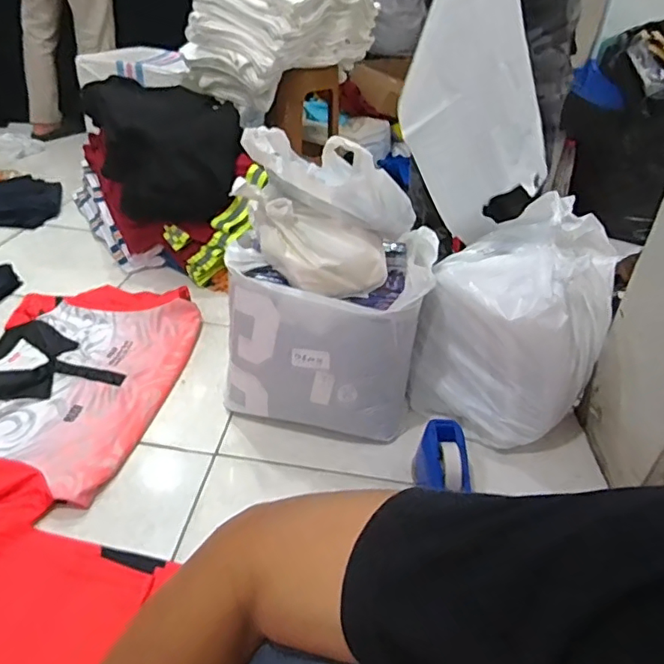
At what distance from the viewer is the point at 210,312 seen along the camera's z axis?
1.264 m

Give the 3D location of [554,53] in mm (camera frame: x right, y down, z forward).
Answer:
(497, -623, 1213)

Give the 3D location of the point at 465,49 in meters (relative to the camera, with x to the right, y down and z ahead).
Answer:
(0.256, -0.542, 1.041)

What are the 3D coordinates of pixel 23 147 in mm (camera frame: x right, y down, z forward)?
(-1182, -708, 2073)

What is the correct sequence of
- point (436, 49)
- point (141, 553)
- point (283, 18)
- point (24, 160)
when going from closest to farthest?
1. point (141, 553)
2. point (436, 49)
3. point (283, 18)
4. point (24, 160)

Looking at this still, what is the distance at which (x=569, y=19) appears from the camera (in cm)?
118.4

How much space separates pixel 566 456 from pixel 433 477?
319 millimetres

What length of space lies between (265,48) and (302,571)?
4.972ft

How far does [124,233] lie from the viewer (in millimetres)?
1392

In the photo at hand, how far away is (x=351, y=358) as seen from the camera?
0.873 m

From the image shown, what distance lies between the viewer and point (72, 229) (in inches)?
60.89

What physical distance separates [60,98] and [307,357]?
6.253 feet

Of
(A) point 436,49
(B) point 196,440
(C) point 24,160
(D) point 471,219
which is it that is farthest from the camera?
(C) point 24,160

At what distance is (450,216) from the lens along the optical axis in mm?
1216

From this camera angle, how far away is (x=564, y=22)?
1181mm

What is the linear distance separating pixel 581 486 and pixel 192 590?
0.813 m

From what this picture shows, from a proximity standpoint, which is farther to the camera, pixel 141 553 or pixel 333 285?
pixel 333 285

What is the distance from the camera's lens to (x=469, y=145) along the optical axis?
113.1cm

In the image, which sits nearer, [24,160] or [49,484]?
[49,484]

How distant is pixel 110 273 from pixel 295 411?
725 millimetres

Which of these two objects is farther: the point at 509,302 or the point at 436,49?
the point at 436,49

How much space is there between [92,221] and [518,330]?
4.132 ft

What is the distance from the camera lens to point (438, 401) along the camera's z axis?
40.29 inches
